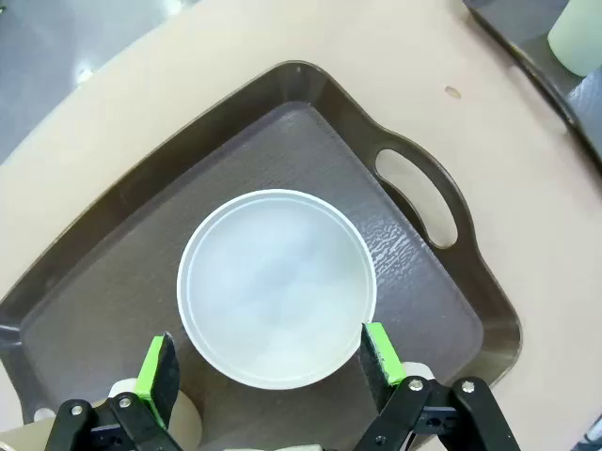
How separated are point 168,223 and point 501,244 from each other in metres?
0.266

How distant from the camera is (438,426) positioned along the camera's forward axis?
89 mm

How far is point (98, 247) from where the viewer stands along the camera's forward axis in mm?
255

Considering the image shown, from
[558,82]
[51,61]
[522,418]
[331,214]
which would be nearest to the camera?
[331,214]

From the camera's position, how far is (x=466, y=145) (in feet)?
0.830

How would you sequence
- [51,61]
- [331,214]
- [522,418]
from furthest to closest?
[51,61] → [522,418] → [331,214]

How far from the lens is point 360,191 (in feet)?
0.819

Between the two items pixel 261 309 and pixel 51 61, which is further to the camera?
pixel 51 61

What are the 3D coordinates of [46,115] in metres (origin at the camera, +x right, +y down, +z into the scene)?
(-0.279, -0.133, 0.296)

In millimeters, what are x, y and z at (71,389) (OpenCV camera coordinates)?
(-202, 142, 239)

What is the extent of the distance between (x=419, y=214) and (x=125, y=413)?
0.230m

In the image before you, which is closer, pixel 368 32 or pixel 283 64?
pixel 283 64

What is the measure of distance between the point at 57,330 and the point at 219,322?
173 millimetres

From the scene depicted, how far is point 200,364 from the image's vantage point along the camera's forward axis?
0.780ft

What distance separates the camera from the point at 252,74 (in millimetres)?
271

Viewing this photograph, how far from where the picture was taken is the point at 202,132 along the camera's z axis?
24.5 cm

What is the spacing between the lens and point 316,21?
0.276 meters

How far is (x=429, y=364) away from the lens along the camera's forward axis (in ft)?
0.750

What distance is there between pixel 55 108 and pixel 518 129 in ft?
1.510

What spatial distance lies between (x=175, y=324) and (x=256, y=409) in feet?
0.290

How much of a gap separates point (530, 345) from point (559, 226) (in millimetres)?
107

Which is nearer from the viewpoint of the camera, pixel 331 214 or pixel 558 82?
pixel 331 214

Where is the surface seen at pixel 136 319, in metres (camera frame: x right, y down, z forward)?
(-0.124, 0.069, 0.245)
